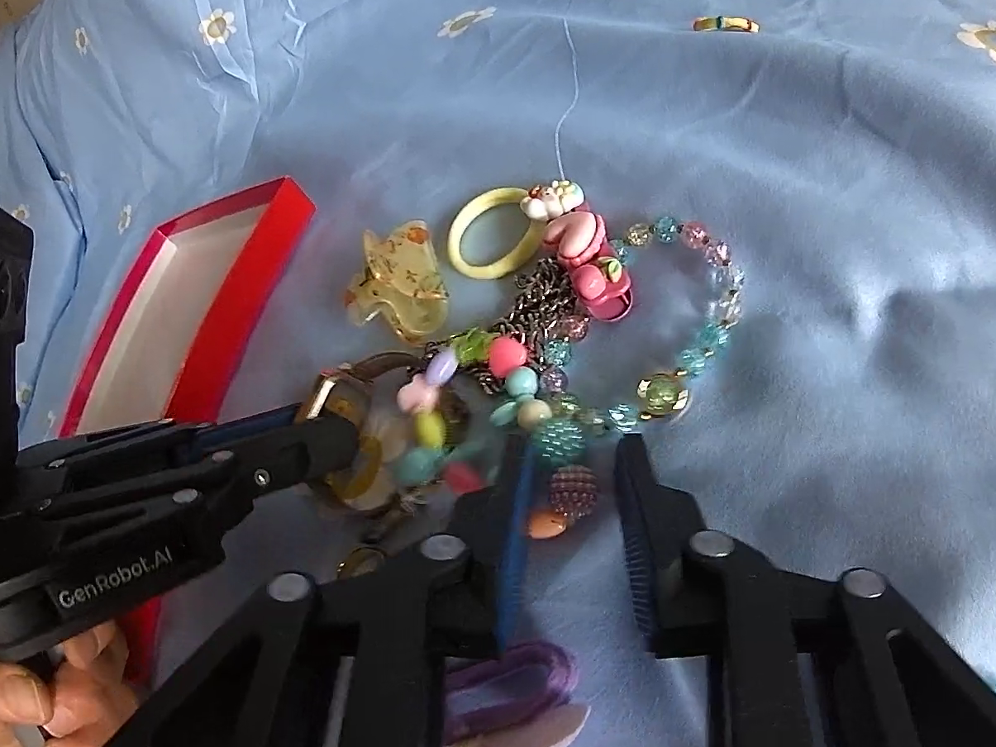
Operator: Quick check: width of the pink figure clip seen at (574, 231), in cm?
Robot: Just about 1.6 centimeters.
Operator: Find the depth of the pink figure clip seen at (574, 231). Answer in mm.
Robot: About 151 millimeters from the camera.
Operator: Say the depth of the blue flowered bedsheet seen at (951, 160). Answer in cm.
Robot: Estimated at 11.9 centimeters.
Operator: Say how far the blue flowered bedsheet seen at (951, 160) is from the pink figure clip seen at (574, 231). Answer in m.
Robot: About 0.123 meters.
